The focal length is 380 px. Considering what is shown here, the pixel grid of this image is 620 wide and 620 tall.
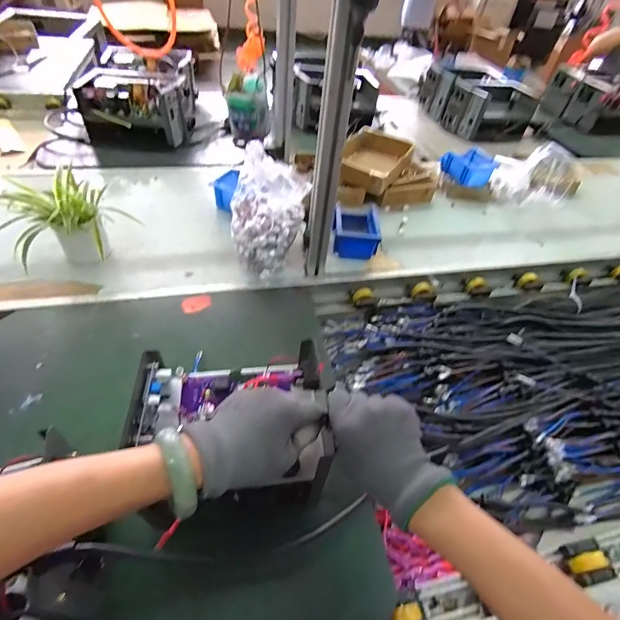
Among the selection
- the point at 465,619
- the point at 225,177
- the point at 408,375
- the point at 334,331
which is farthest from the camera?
the point at 225,177

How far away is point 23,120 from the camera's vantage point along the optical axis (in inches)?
58.43

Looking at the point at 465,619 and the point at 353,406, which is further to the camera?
the point at 465,619

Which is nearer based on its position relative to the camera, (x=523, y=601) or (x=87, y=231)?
(x=523, y=601)

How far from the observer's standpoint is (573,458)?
0.634 meters

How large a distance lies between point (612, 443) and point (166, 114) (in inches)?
52.78

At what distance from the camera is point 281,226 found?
2.579 feet

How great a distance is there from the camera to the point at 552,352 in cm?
81.3

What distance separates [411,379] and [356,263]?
0.300m

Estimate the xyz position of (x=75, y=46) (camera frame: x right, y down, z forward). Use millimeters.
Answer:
(-1181, -1327, 1899)

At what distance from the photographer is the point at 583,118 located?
1542mm

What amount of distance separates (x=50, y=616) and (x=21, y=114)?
5.827ft

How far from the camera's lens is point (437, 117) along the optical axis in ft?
5.056

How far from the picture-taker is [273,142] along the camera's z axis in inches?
42.25

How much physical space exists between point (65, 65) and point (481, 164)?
1.892 m

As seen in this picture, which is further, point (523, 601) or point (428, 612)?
point (428, 612)

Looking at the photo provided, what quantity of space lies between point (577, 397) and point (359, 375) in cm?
42.3

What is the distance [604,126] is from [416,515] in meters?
1.913

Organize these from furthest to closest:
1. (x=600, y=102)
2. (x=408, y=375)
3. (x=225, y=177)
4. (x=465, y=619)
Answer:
(x=600, y=102) → (x=225, y=177) → (x=408, y=375) → (x=465, y=619)

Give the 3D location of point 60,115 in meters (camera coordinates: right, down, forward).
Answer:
(-0.850, -0.662, 1.286)

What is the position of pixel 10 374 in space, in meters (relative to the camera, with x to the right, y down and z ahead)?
(-0.492, 0.106, 0.621)

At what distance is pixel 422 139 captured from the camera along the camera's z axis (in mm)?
1627

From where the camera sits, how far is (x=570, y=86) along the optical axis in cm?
162.5
